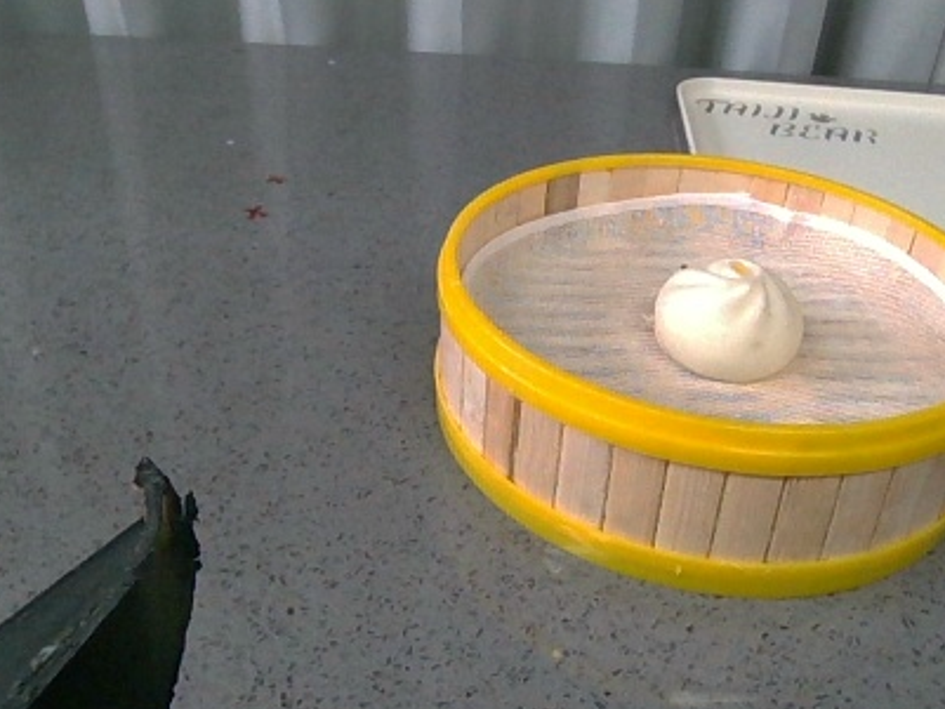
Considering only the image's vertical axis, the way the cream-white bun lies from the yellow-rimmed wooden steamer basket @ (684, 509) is up.
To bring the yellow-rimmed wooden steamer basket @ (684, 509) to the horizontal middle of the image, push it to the left.
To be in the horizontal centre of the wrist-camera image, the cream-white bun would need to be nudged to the left.
